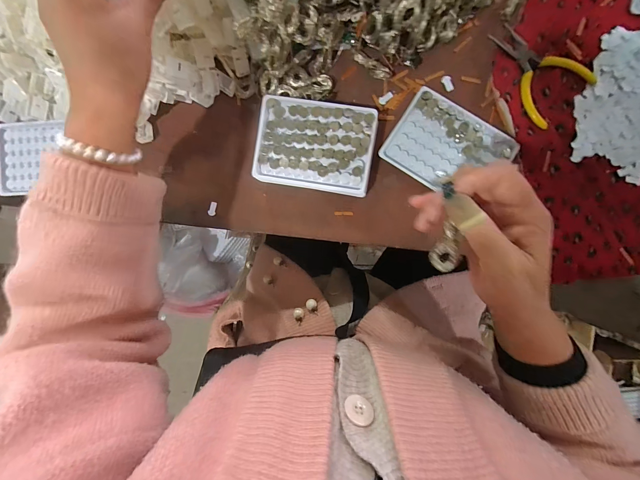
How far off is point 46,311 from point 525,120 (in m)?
0.50

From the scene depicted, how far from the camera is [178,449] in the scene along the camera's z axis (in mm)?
179

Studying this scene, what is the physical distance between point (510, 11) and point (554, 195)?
0.21 meters

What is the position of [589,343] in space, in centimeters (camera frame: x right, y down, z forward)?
(83.0, 32.1, 87.2)

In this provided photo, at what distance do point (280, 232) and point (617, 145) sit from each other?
0.39 metres

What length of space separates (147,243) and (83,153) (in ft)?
0.30

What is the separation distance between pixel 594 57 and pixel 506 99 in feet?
0.34

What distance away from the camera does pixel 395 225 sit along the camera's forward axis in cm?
33.6

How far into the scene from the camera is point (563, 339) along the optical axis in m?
0.25

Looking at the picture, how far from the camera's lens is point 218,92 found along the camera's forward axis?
35.0cm

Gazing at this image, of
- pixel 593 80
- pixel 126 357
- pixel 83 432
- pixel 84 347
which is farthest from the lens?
pixel 593 80

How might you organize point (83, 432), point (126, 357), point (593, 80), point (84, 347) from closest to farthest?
point (83, 432)
point (84, 347)
point (126, 357)
point (593, 80)

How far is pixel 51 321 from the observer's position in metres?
0.23

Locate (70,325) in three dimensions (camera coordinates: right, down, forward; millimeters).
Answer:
(-212, 72, 240)

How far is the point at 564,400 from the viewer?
25.8cm

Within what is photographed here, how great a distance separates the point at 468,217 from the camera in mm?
211

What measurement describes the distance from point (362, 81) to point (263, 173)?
0.17 meters

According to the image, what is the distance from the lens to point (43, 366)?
0.20 metres

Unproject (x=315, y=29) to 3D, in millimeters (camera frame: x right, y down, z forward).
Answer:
(-5, -225, 302)

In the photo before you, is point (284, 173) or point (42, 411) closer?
point (42, 411)

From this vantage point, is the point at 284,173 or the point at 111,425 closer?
the point at 111,425

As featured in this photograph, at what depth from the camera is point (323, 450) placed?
18.7 cm
